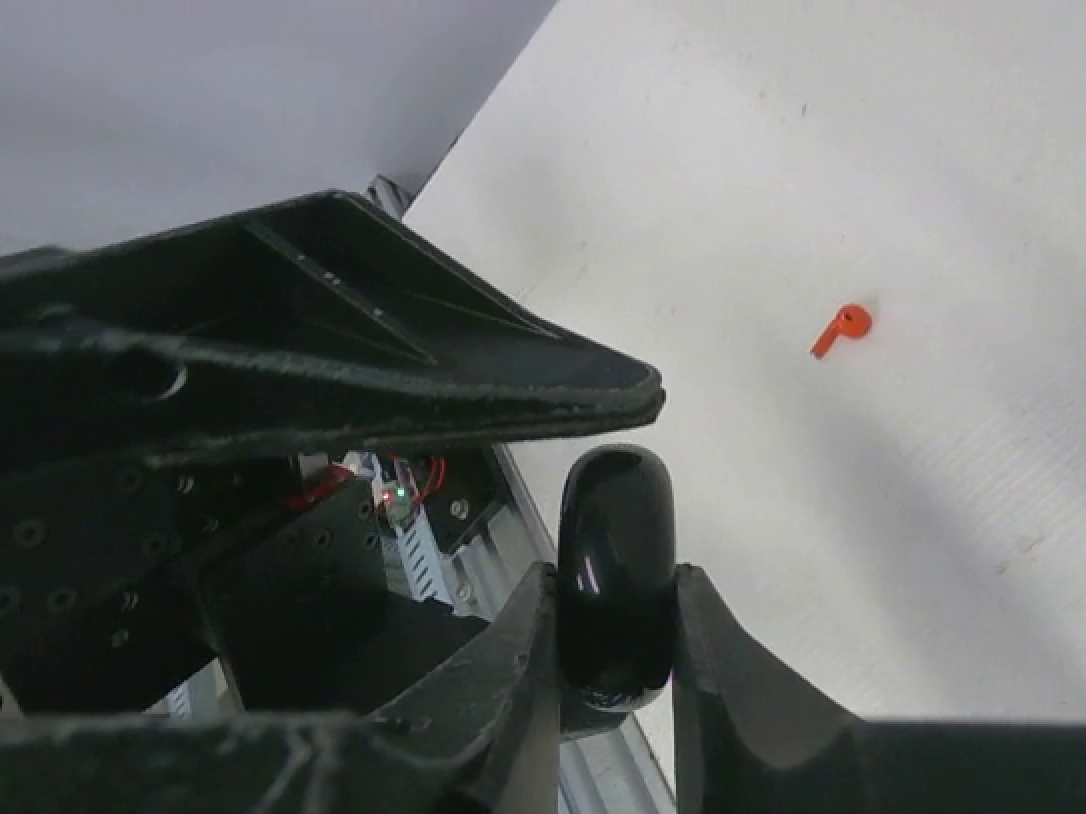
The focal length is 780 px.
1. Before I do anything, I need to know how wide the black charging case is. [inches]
About 0.8 inches.
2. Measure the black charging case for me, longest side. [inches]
About 1.8 inches.
